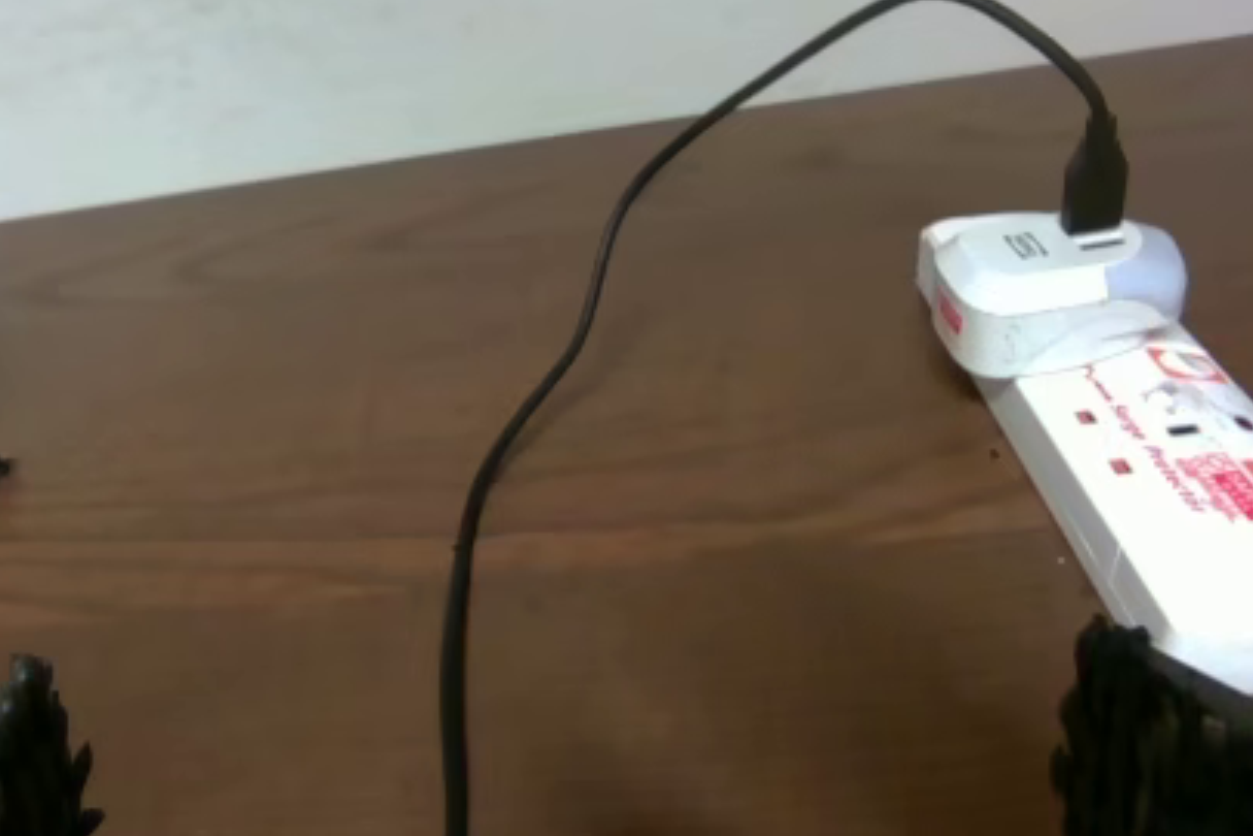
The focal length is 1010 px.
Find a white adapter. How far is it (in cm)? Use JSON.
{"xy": [1044, 298], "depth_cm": 30.1}
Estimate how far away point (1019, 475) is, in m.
0.315
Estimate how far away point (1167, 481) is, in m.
0.269
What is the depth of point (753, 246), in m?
0.456
